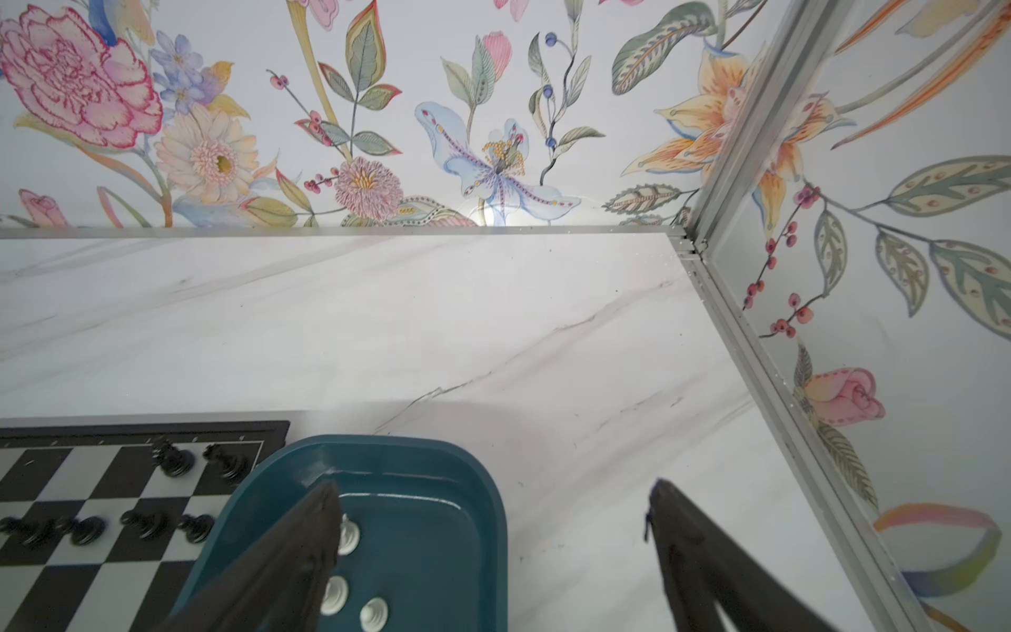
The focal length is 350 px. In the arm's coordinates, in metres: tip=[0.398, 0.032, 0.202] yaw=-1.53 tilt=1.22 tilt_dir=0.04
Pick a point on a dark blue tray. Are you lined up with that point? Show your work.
Dark blue tray: at (419, 494)
Going straight down, the gripper lands at: (488, 576)
Error right in the picture ≈ -0.051 m
Error up in the picture ≈ 0.054 m
Picture right, in the arm's axes = (cos(yaw), sin(yaw)) = (cos(-1.53), sin(-1.53)) = (0.041, -0.999)
Picture up, in the arm's axes = (-sin(yaw), cos(yaw)) = (0.999, 0.041)
Move = error right × picture right + error up × picture up = -0.051 × (0.041, -0.999) + 0.054 × (0.999, 0.041) = (0.052, 0.053) m
Goal = tip + move = (0.398, 0.032) + (0.052, 0.053) = (0.450, 0.085) m
Length of the move = √(0.052² + 0.053²) = 0.074 m
Lined up (within 0.02 m)? 0.074 ≥ 0.02, so no
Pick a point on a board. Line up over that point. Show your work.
Board: at (107, 584)
Going straight down, the gripper lands at: (488, 576)
Error right in the picture ≈ -0.233 m
Error up in the picture ≈ 0.004 m
Picture right, in the arm's axes = (cos(yaw), sin(yaw)) = (cos(-1.53), sin(-1.53)) = (0.041, -0.999)
Picture up, in the arm's axes = (-sin(yaw), cos(yaw)) = (0.999, 0.041)
Move = error right × picture right + error up × picture up = -0.233 × (0.041, -0.999) + 0.004 × (0.999, 0.041) = (-0.006, 0.233) m
Goal = tip + move = (0.398, 0.032) + (-0.006, 0.233) = (0.392, 0.265) m
Length of the move = √((-0.006)² + 0.233²) = 0.233 m
Lined up before the move (within 0.02 m)? 0.233 ≥ 0.02, so no
